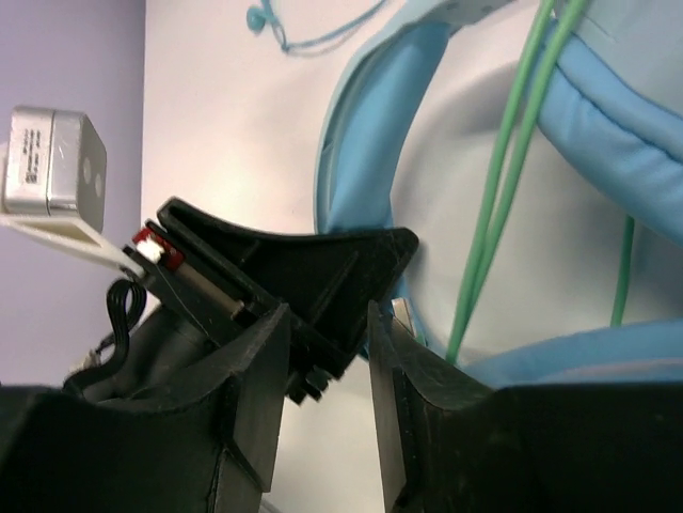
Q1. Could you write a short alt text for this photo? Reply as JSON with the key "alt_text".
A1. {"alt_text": "Black robot grippers near light blue padded fabric and green cords on a pale surface"}

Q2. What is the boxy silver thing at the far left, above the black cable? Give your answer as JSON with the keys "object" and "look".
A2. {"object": "what looks like a small camera module", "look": "silver box with rounded edges and a printed label, on a white mount"}

Q3. From the wrist camera view, is the point at (368,139) on the gripper's left side? (Y/N)
A3. N

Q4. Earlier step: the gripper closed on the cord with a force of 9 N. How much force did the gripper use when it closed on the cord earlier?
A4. 9 N

Q5. How far to go forward till I'm level with the point at (368,139)? (Unit: centimeters) No need to be exact. Don't use digits.
A5. seven centimetres

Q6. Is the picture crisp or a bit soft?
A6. A bit soft and grainy

